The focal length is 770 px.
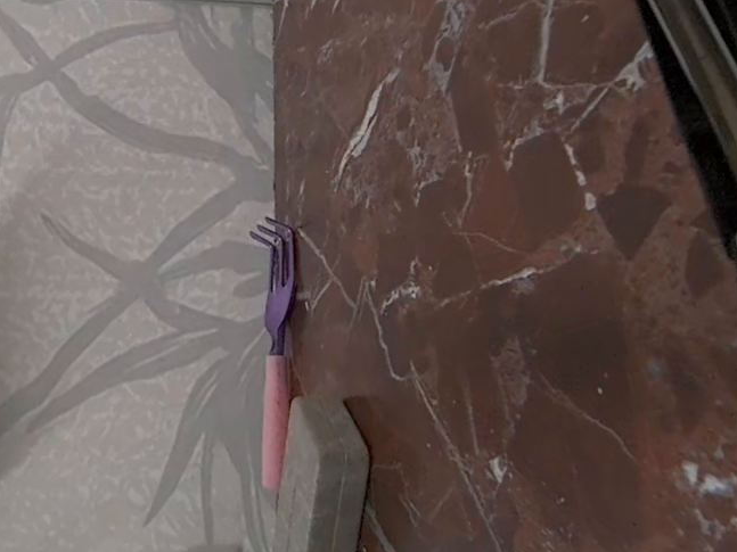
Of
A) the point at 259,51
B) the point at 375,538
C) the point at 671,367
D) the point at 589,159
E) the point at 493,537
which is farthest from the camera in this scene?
the point at 259,51

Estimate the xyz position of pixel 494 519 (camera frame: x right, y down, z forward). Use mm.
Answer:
(48, 97, 366)

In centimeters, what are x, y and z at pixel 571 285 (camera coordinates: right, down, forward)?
(7.0, 0.2, 31.6)

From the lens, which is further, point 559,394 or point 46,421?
point 46,421

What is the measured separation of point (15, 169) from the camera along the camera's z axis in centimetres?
70.7

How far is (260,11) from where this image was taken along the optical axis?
800mm

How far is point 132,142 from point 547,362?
21.40 inches

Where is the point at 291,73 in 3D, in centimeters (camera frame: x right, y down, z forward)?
(-7.0, -16.5, 66.3)

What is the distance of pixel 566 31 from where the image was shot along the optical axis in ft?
1.031

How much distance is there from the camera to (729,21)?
0.211 meters

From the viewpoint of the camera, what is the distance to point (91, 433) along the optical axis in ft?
2.400

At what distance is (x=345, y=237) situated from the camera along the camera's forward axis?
0.542 metres

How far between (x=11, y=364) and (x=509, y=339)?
1.763ft

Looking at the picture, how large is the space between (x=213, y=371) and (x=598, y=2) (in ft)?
1.855

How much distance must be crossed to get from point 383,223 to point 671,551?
0.804 feet

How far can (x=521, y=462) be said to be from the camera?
1.139ft

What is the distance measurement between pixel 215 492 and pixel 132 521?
0.086m

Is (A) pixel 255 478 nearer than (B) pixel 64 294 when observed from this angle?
No

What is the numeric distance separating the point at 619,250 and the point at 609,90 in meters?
0.052

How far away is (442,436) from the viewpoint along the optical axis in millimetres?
411

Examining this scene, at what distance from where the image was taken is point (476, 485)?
0.382m

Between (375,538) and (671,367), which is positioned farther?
(375,538)

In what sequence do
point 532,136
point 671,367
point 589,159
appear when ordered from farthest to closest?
1. point 532,136
2. point 589,159
3. point 671,367
